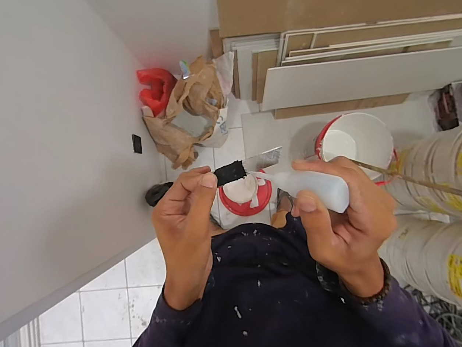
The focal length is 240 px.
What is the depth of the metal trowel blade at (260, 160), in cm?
26.5
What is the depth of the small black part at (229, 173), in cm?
26.1
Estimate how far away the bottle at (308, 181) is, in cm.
20.4
